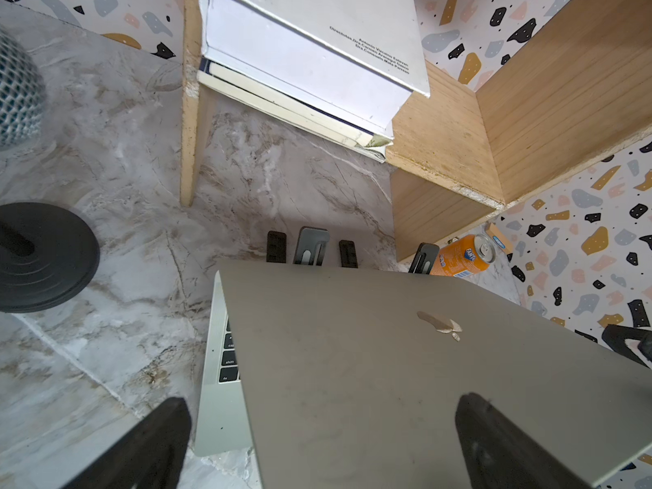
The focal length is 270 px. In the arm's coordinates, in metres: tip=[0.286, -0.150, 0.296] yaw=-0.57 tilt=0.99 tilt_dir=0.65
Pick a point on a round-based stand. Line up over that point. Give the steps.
Round-based stand: at (19, 254)
Where the gripper would land: (298, 407)
Gap right in the image ≈ -0.205 m
Gap up in the image ≈ 0.124 m
Image right, in the arm's axes = (cos(yaw), sin(yaw)) = (cos(-0.57), sin(-0.57)) = (0.842, -0.540)
Image up, in the arm's axes = (-sin(yaw), cos(yaw)) = (0.540, 0.842)
Move = gap right × image right + gap up × image up = -0.205 × (0.842, -0.540) + 0.124 × (0.540, 0.842) = (-0.106, 0.215) m
New position = tip + move = (0.286, -0.150) + (-0.106, 0.215) = (0.180, 0.065) m
Length of the move = √((-0.106)² + 0.215²) = 0.240 m
Lined up to begin with (within 0.02 m)? 0.240 ≥ 0.02, so no
